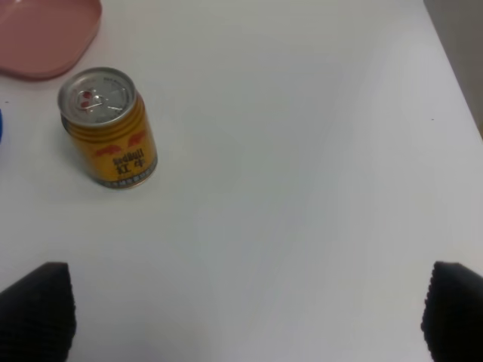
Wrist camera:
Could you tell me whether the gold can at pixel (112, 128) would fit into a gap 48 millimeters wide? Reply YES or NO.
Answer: NO
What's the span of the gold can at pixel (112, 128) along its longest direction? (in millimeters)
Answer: 106 millimeters
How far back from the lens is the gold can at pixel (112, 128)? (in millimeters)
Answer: 351 millimeters
